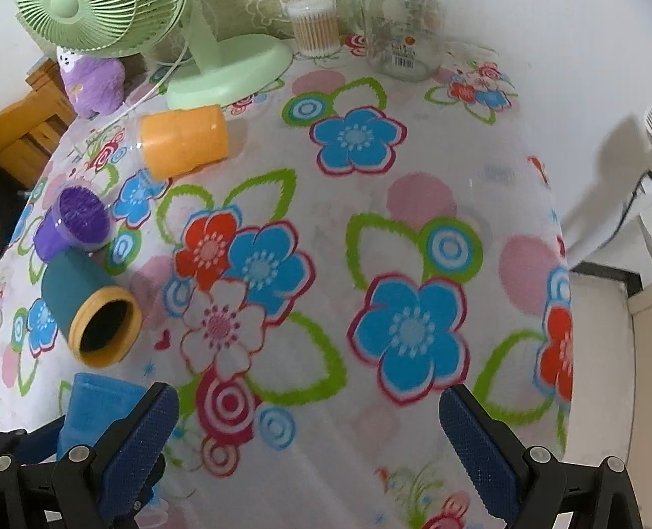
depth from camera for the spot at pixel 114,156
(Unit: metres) It's about 0.328m away.
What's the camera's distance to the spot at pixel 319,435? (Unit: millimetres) Roughly 175mm.
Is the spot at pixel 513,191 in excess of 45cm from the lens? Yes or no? No.
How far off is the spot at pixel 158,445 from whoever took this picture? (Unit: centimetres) Depth: 8.2cm.
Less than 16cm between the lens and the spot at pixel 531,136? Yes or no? No.
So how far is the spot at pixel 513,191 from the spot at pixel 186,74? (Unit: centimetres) Somewhere around 40.7cm.
